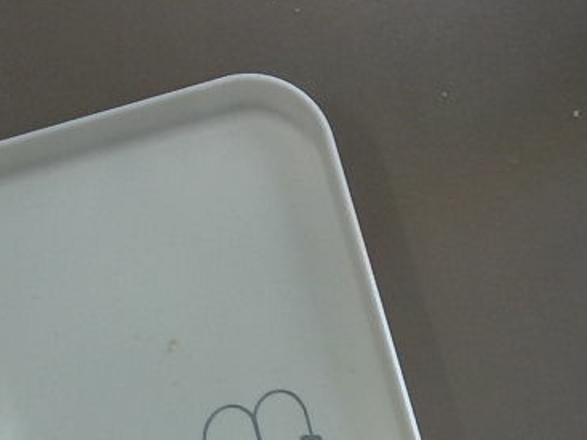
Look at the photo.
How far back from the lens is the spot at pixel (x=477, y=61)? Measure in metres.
The spot at pixel (x=477, y=61) sits about 0.296m away.
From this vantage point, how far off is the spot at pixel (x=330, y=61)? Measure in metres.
Roughly 0.303m.
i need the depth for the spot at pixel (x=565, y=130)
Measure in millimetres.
I'd say 286mm.
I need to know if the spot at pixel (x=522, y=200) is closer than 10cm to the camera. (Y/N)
N.
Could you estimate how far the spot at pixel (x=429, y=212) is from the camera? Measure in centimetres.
Maybe 28.8cm.
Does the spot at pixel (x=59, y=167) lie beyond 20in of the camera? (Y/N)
N.
